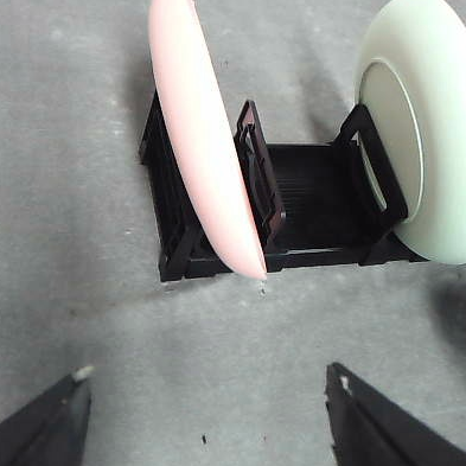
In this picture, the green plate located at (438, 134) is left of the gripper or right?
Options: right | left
right
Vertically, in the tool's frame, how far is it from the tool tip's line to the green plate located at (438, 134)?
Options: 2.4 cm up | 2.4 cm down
2.4 cm up
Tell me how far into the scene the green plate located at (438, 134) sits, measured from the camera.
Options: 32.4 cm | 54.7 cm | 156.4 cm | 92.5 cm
32.4 cm
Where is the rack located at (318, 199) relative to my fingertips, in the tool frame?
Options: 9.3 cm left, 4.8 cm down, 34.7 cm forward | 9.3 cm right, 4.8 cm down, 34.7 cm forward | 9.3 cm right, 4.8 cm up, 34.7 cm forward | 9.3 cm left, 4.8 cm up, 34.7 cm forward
9.3 cm right, 4.8 cm down, 34.7 cm forward
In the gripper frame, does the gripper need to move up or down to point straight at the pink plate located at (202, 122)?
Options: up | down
up
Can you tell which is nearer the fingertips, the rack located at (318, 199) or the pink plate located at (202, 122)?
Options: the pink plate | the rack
the pink plate
